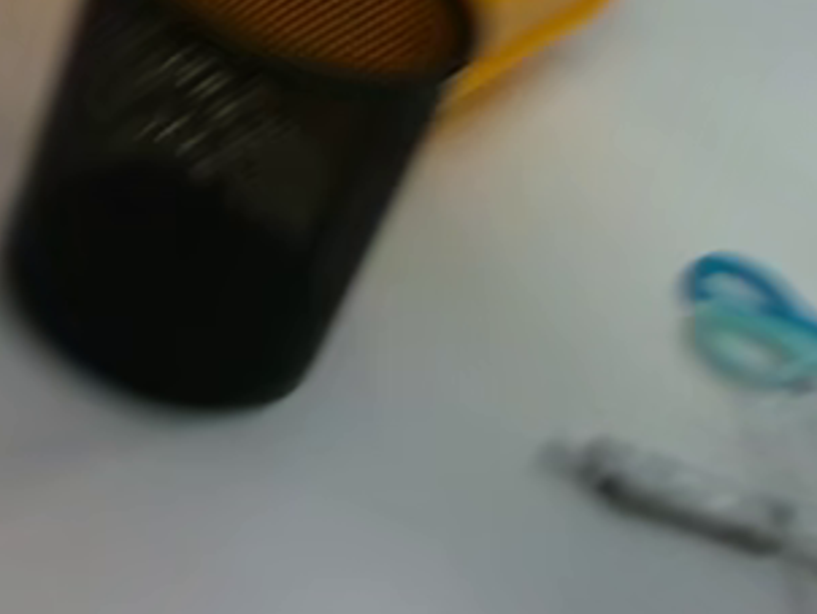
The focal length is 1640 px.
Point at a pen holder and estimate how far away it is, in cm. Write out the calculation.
Pixel: (236, 131)
Endpoints: (54, 84), (396, 188)
Size in the image = √((396 - 54)² + (188 - 84)²) = 357 px
Real size ≈ 7.4 cm
Distance = focal length × real size / size in the image = 1640 × 7.4 / 357 = 34.0 cm
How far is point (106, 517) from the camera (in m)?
0.337
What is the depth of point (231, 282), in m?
0.344
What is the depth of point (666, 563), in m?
0.393
